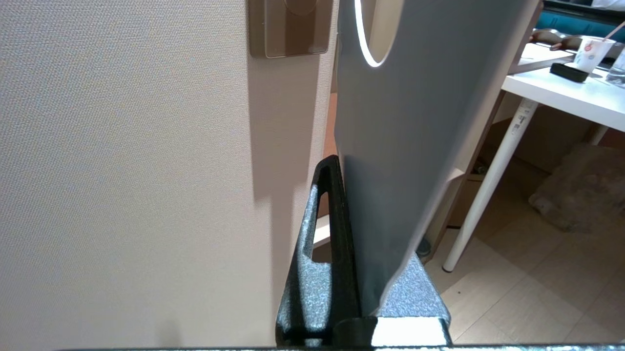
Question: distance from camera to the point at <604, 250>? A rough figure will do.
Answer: 1.36 metres

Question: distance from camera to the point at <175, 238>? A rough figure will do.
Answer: 0.34 metres

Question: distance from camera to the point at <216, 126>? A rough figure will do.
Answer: 0.30 metres

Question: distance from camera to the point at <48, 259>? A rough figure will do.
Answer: 0.27 metres

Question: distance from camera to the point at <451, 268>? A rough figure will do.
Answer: 1.18 metres

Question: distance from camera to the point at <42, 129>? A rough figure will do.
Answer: 0.22 metres

